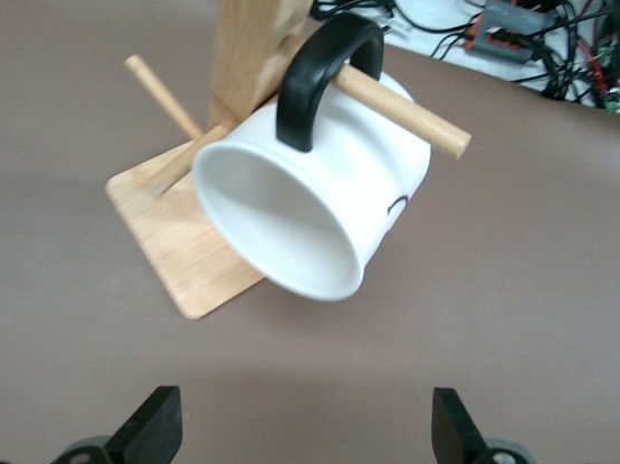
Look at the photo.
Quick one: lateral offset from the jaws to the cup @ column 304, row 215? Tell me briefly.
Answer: Looks like 5mm left.
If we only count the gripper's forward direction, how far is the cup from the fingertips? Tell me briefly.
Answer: It's 64mm.
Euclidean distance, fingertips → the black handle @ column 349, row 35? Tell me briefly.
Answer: About 142mm.
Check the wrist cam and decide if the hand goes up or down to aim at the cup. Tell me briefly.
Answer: The gripper should go up.
